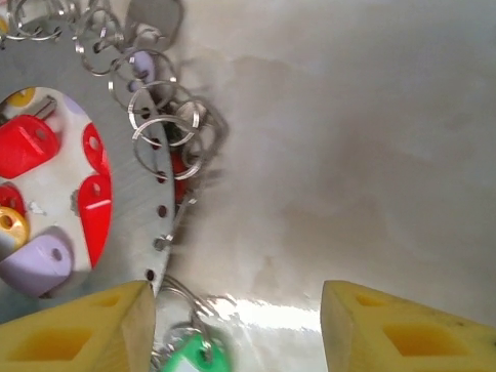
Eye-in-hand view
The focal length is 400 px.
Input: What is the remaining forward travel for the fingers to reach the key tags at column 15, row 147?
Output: 3.3 inches
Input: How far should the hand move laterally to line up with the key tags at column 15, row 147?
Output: 3.7 inches left
